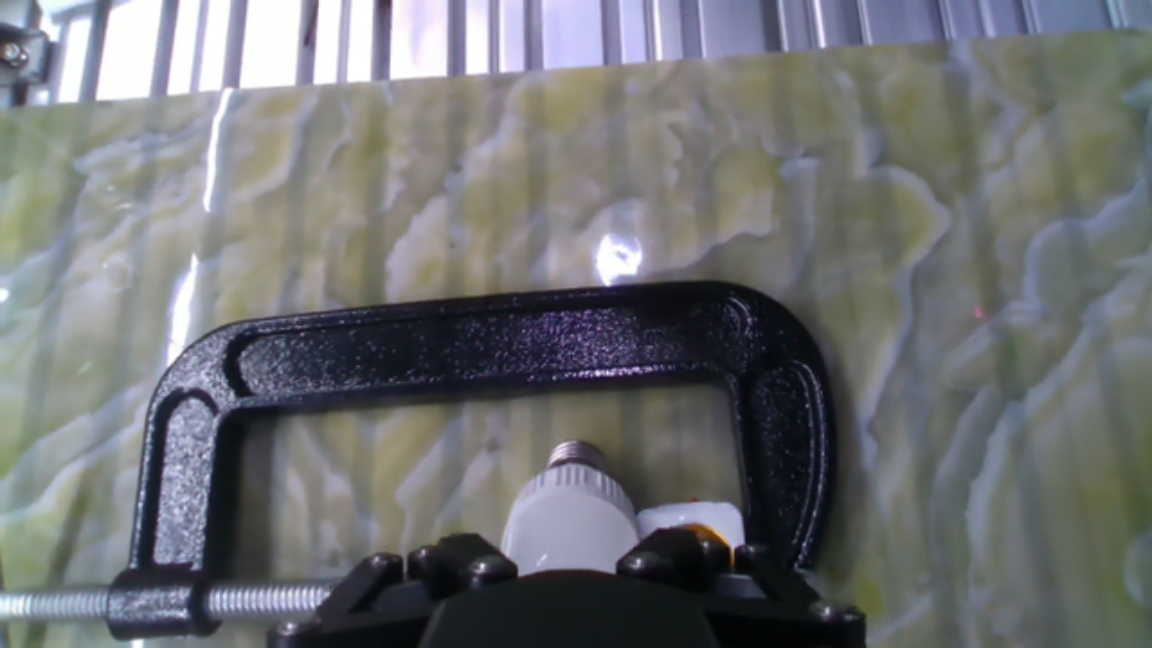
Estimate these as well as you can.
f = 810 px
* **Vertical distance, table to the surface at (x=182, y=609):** 2.7 cm
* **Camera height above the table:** 35.3 cm
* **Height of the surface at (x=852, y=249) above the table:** 0.0 cm
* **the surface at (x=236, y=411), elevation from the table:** 1.6 cm
